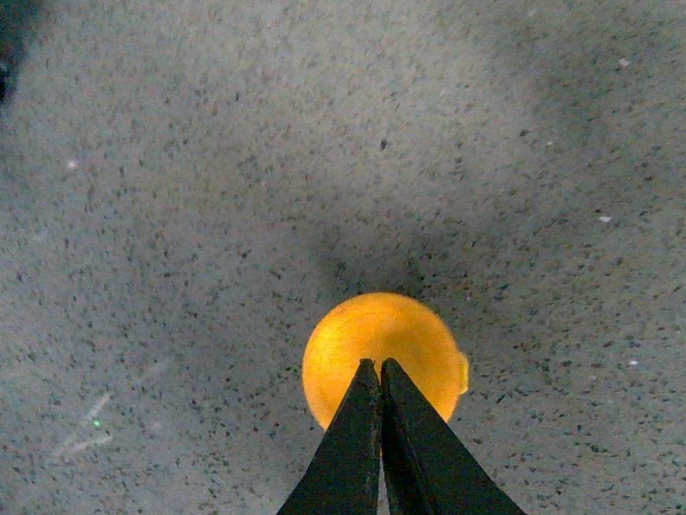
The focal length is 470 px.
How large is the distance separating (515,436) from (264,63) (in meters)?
0.185

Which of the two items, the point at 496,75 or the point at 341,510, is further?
the point at 496,75

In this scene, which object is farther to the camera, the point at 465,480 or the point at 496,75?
the point at 496,75

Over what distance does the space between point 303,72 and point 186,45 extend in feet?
0.191

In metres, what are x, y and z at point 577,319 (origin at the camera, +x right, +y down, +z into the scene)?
(0.086, 0.023, 0.172)

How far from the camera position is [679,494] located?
156 millimetres

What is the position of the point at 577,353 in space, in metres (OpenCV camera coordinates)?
(0.085, 0.035, 0.169)

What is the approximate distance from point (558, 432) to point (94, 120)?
234mm

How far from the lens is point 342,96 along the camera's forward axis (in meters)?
0.204

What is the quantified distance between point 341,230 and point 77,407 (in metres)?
0.130

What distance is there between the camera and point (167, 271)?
19.6 centimetres

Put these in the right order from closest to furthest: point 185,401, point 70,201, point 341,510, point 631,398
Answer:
point 341,510
point 631,398
point 185,401
point 70,201

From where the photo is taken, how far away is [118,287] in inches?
7.77

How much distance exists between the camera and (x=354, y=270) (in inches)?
7.37

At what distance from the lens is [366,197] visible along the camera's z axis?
0.634 feet

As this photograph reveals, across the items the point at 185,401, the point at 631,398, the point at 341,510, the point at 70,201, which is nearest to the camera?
the point at 341,510

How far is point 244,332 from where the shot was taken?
18.7cm

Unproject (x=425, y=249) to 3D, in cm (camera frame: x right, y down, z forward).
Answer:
(3.2, -0.3, 18.6)

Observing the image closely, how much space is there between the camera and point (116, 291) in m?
0.197

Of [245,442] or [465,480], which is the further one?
[245,442]

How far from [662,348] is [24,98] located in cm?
29.3

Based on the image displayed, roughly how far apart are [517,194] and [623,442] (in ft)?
0.317

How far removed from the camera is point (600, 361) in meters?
0.168
